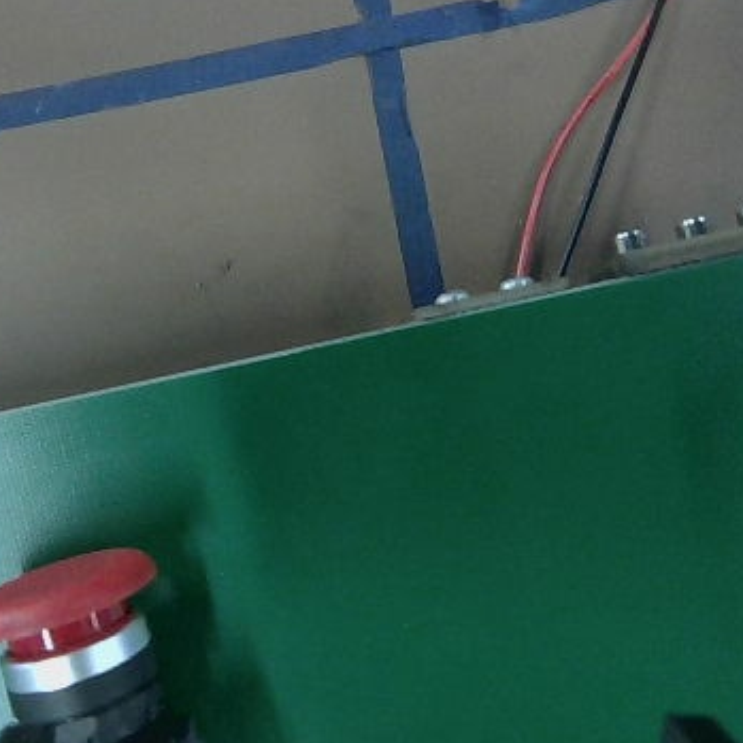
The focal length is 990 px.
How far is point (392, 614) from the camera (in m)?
0.212
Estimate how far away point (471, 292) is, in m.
0.282
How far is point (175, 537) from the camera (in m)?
0.214
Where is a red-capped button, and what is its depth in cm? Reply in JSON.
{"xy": [69, 603], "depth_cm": 19.5}
